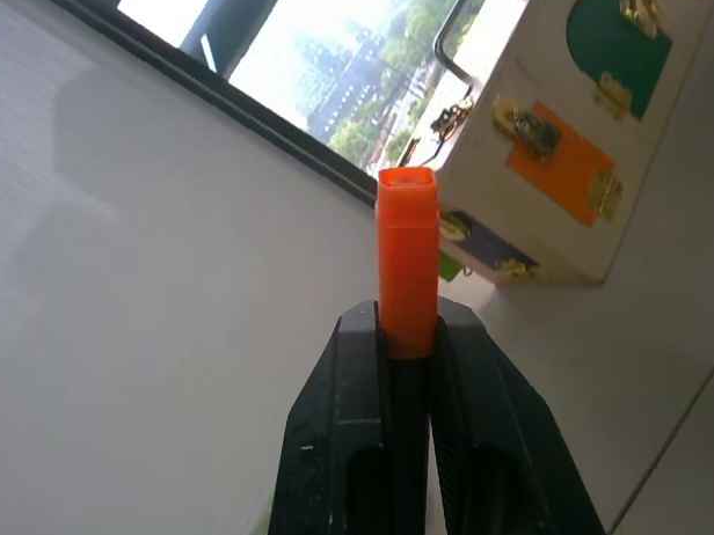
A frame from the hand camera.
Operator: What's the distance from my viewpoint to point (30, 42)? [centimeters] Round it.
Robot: I'd estimate 48 cm.
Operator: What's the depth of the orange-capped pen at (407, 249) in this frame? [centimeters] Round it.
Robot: Close to 8 cm.
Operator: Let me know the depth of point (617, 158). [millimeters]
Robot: About 297 mm from the camera.
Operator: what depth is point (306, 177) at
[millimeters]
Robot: Roughly 568 mm from the viewpoint.
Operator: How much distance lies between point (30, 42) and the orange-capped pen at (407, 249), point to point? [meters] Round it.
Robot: Around 0.58 m, point to point.
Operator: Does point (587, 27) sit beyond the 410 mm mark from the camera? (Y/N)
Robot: N.
